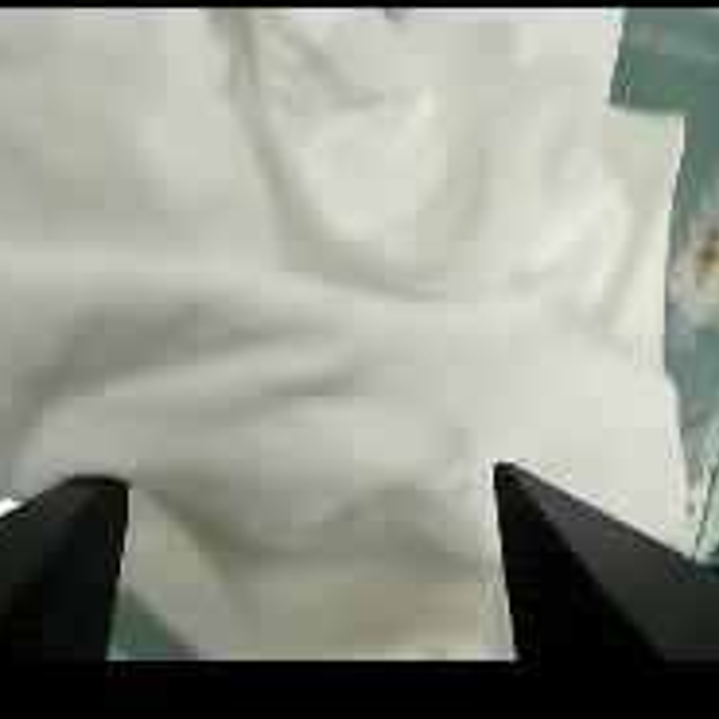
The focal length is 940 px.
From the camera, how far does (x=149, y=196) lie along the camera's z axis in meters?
0.235

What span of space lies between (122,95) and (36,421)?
0.083 metres

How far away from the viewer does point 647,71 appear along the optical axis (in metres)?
0.457

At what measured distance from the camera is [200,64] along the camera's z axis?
0.777 feet

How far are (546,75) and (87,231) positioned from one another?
0.225 m

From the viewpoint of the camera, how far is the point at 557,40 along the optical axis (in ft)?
1.240

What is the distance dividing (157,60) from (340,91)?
0.074 metres

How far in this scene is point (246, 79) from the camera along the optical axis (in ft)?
0.828

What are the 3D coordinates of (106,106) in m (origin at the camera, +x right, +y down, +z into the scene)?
(-0.059, -0.060, 0.217)

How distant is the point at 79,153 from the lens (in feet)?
0.706

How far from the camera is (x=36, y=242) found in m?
0.214

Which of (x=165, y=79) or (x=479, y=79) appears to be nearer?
(x=165, y=79)

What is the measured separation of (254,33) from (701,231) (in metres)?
0.427

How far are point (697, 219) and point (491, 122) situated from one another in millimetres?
282

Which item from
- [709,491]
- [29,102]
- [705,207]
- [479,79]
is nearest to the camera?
[29,102]

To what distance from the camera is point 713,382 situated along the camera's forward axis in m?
0.736

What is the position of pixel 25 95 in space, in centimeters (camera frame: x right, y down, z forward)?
(-7.3, -5.8, 20.0)

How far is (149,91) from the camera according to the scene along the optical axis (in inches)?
8.89

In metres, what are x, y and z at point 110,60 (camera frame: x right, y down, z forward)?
(-0.058, -0.070, 0.215)

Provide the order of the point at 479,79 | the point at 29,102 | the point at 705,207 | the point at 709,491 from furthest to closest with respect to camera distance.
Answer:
the point at 709,491 → the point at 705,207 → the point at 479,79 → the point at 29,102

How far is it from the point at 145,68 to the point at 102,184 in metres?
0.030

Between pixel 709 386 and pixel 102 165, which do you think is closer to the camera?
pixel 102 165

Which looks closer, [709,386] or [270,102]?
[270,102]
